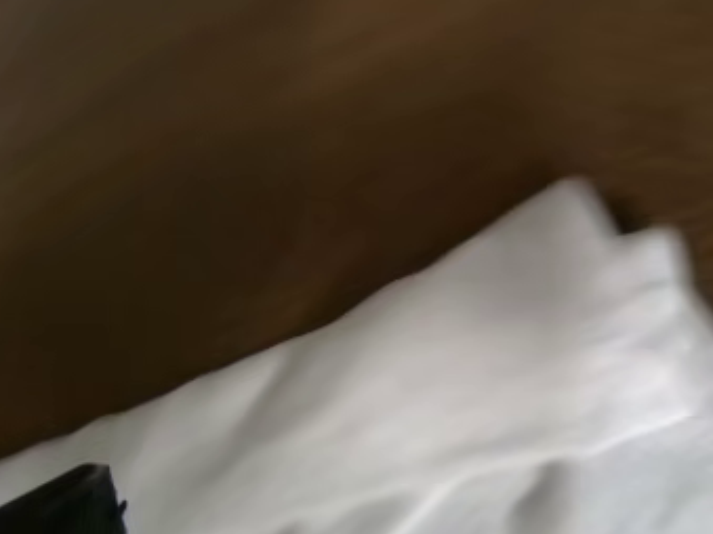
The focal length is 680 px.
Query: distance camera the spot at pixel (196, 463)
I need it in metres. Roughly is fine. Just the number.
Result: 0.26
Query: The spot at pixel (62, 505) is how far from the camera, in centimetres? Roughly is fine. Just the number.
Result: 9
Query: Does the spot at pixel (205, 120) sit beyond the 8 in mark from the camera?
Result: yes
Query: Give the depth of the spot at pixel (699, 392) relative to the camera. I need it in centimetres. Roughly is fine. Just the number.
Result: 18
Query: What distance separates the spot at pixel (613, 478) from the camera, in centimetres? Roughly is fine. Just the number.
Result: 19
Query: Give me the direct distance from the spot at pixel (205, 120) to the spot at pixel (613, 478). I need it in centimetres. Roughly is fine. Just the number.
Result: 19
